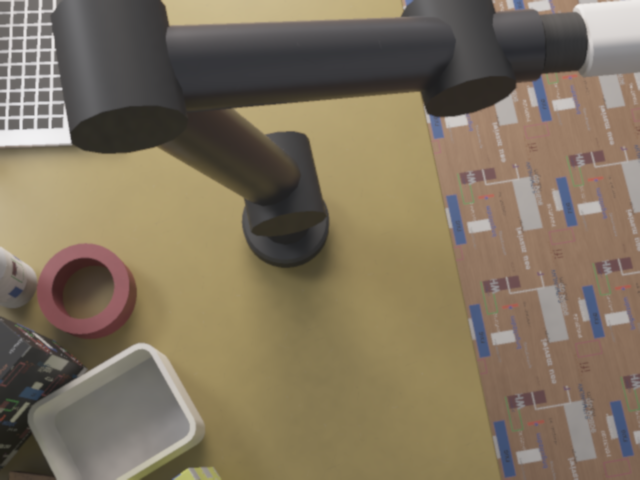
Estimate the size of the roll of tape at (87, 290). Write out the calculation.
True size ~ 11.9 cm
Edge pixels: (43, 268), (131, 312)
Apparent size = sqrt((131 - 43)**2 + (312 - 268)**2) = 98 px
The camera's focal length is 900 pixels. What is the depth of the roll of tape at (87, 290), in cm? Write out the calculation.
Depth = focal length * true size / apparent size = 900 * 11.9 / 98 = 109.3 cm
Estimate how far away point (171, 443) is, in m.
1.08
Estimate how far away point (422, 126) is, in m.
1.19
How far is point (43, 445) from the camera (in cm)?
100.3
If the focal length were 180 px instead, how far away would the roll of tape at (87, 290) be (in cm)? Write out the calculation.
Depth = focal length * true size / apparent size = 180 * 11.9 / 98 = 21.9 cm
